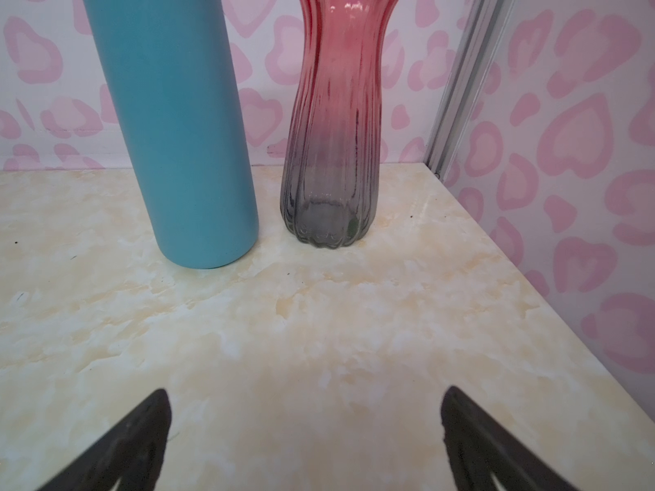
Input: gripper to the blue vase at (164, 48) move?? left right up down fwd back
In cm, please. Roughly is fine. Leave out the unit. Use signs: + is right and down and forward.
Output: [-8, -11, 13]
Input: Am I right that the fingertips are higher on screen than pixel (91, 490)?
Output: yes
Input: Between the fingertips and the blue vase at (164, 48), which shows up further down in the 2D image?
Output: the fingertips
